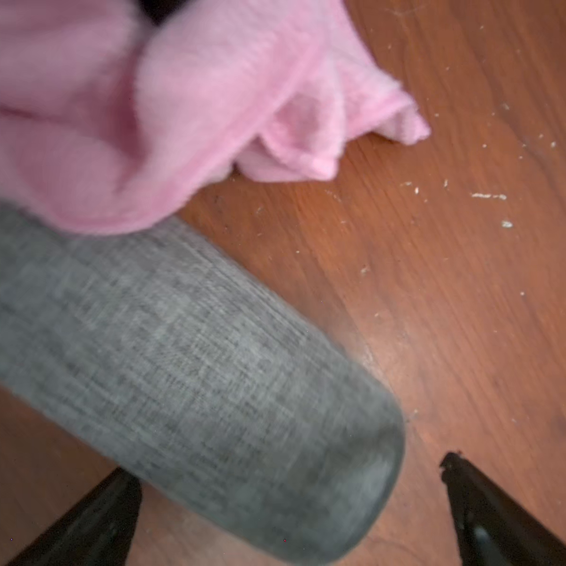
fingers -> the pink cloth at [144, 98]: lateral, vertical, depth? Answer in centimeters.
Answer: left 3.5 centimeters, then up 9.1 centimeters, then forward 1.9 centimeters
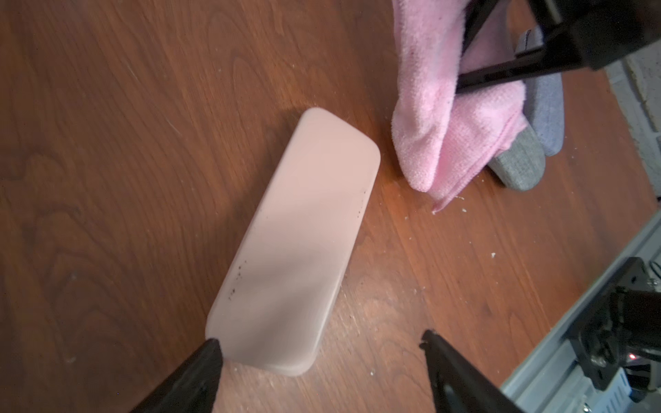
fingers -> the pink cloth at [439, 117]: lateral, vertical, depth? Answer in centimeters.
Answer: right 7.2 centimeters, then up 7.1 centimeters, then forward 9.5 centimeters
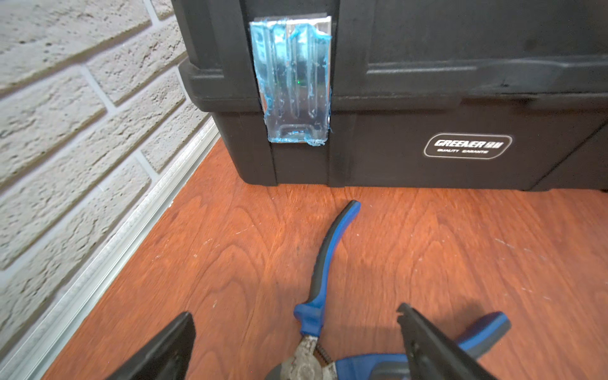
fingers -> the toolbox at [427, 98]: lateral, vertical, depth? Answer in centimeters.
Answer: right 7.8 centimeters, then up 7.8 centimeters, then forward 7.9 centimeters
